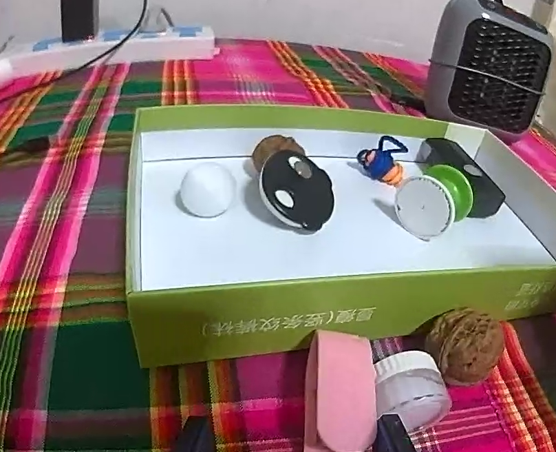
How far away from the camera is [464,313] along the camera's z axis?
145 millimetres

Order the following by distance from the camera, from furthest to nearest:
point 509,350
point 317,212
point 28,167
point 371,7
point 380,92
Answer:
point 371,7 → point 380,92 → point 28,167 → point 317,212 → point 509,350

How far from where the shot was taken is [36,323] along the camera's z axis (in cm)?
14.3

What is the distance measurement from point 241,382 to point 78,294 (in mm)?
77

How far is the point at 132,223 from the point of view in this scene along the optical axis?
14.3cm

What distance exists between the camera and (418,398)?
0.373 feet

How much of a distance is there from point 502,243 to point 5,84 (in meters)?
0.452

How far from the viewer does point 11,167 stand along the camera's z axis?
0.231 metres

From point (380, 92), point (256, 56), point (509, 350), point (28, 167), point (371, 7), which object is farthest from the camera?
point (371, 7)

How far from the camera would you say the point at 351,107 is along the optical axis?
0.365 m

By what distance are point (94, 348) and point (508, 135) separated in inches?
15.18

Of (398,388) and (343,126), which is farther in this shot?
(343,126)

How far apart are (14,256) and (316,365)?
147 mm

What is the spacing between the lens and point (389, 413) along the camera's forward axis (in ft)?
0.370

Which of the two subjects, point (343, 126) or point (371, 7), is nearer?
point (343, 126)

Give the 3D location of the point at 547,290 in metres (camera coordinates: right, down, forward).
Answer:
(0.124, 0.024, 0.165)

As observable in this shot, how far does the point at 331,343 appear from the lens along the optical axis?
0.418ft

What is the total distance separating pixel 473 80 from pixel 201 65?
0.861ft

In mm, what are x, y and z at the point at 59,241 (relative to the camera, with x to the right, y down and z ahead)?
(-102, 3, 181)

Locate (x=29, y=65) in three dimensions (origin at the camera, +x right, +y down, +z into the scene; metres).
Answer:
(-0.264, -0.189, 0.382)

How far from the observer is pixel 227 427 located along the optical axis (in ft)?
0.398

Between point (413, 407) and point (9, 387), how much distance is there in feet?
0.449

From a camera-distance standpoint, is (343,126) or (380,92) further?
(380,92)
